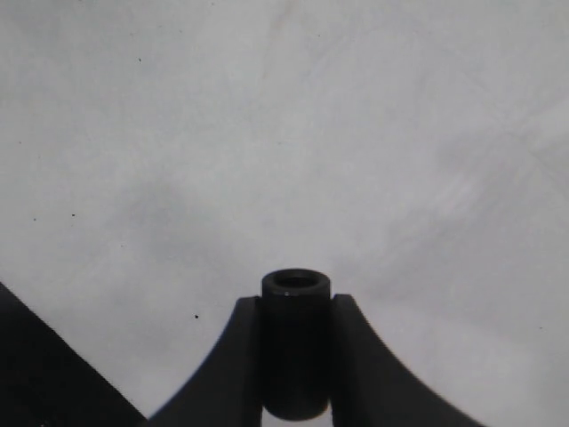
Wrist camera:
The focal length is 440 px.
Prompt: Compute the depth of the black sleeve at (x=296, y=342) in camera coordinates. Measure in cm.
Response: 10.5

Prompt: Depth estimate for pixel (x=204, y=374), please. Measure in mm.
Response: 83

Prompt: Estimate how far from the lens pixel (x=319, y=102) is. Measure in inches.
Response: 11.3

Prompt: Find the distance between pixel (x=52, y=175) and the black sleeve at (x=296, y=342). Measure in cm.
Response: 23.5

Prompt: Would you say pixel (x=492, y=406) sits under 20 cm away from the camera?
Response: nope

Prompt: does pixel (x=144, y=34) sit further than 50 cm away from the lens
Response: nope

